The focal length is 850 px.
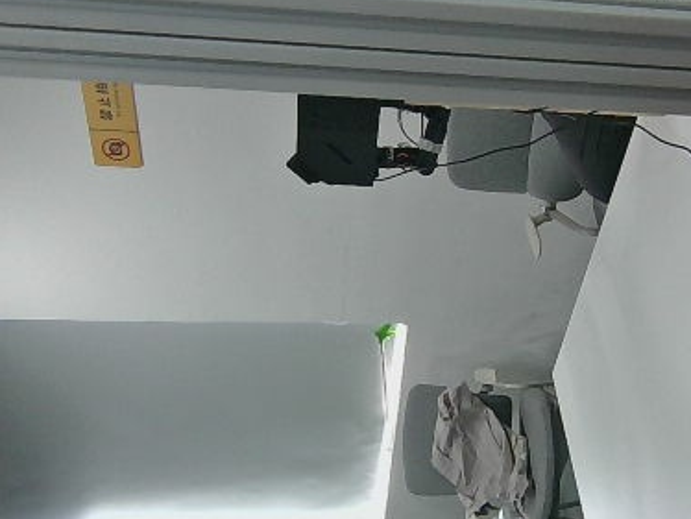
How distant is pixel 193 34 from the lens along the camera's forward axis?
17.52 inches

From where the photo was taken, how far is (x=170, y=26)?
1.452 feet

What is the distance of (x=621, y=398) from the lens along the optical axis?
1.394 m

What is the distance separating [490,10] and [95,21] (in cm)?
19.9

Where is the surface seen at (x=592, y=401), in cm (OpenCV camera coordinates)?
(45.5, 26.4, 154.6)

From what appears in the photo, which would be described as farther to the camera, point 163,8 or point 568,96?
point 568,96

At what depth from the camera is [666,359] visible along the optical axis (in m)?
1.215

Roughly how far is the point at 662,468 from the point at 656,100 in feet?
2.952

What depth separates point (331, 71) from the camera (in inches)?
18.24

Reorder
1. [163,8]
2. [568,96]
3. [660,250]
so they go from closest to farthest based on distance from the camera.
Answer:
1. [163,8]
2. [568,96]
3. [660,250]

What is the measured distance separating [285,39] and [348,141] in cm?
82.8

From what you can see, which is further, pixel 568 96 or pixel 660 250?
pixel 660 250

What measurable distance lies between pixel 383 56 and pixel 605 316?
114.2 cm

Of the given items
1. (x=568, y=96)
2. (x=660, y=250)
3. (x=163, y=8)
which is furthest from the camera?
(x=660, y=250)

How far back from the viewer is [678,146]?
1126mm

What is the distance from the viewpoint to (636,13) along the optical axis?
43.7 cm

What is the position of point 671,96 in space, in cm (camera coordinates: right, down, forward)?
(18.5, -9.3, 46.9)

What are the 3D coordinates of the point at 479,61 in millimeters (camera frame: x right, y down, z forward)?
(72, -106, 453)

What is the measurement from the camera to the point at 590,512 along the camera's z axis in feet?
5.066

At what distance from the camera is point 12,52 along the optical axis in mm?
459

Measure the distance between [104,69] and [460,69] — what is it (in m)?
0.186

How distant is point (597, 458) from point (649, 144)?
1.905 feet
